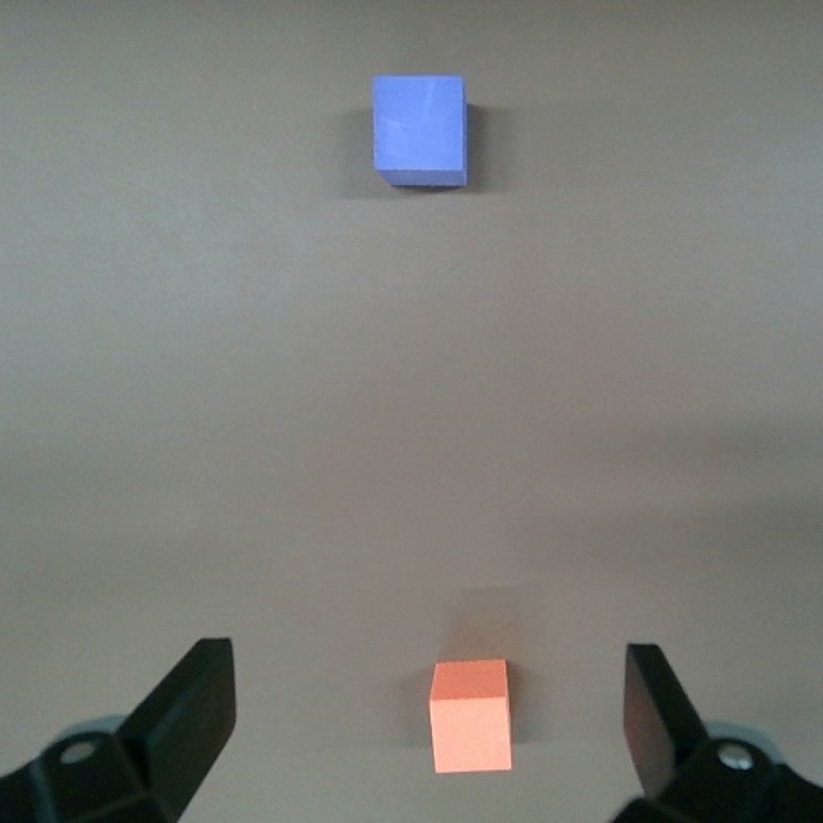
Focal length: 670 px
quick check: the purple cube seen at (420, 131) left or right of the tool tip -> left
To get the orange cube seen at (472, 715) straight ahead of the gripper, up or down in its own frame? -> down
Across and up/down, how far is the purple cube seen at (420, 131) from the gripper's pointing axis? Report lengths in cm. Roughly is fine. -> left: 3 / up: 21
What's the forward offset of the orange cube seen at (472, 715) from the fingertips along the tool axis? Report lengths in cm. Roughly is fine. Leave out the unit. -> 33
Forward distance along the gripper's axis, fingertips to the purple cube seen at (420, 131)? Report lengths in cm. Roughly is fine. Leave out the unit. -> 30
